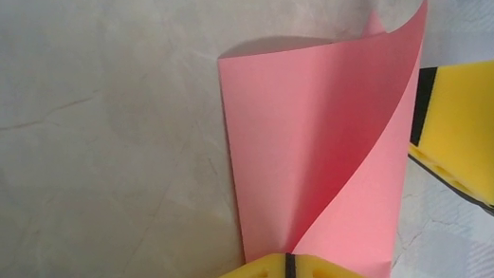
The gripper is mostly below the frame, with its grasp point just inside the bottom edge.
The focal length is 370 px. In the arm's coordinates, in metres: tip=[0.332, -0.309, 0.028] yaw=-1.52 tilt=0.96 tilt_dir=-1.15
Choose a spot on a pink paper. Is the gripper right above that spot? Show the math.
Pink paper: at (318, 117)
Where the gripper would land: (265, 265)
Error right in the image: about 0.014 m
Error up in the image: about 0.039 m
Image right, in the arm's axes = (cos(yaw), sin(yaw)) = (cos(-1.52), sin(-1.52)) = (0.051, -0.999)
Image up, in the arm's axes = (-sin(yaw), cos(yaw)) = (0.999, 0.051)
Move = error right * image right + error up * image up = 0.014 * (0.051, -0.999) + 0.039 * (0.999, 0.051) = (0.040, -0.012) m
Target = tip + move = (0.332, -0.309) + (0.040, -0.012) = (0.372, -0.321) m
Length of the move = sqrt(0.040^2 + (-0.012)^2) = 0.042 m
Lined up (within 0.02 m)? 0.042 >= 0.02, so no
